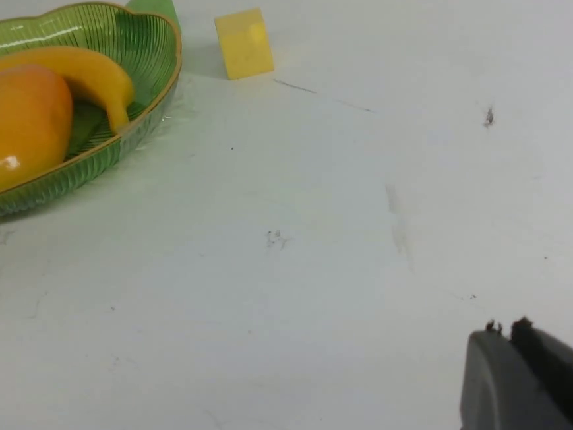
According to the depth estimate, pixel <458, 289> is 272 mm from the camera.
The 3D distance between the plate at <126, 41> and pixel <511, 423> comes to 450 mm.
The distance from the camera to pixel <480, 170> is 328 mm.
